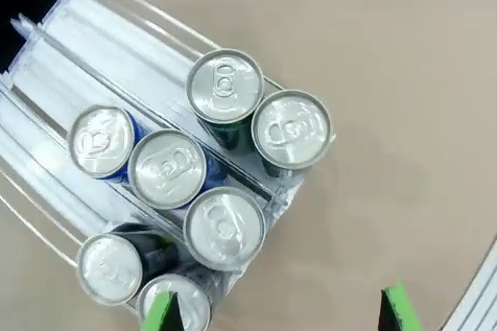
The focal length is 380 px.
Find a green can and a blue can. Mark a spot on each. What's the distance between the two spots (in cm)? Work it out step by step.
Green can: at (225, 80), depth ≈ 24.0 cm
Blue can: at (104, 135), depth ≈ 23.5 cm
Difference in the image plane ≈ 9.0 cm
Depth difference = 24.0 - 23.5 = 0.5 cm
Straight-line distance = √(difference in the image plane² + depth difference²) = √(9.0² + 0.5²) = 9.0 cm
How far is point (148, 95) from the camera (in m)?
0.371
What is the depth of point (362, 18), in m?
0.395
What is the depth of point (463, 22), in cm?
40.3
